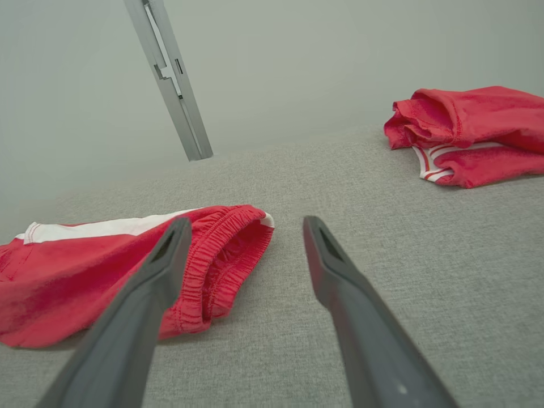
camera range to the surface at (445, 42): 66.9 centimetres
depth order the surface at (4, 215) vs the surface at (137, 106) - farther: the surface at (137, 106)
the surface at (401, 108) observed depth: 36.4 centimetres
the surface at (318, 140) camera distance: 43.4 centimetres
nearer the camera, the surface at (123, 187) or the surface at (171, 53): the surface at (123, 187)
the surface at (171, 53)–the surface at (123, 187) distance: 39.1 centimetres
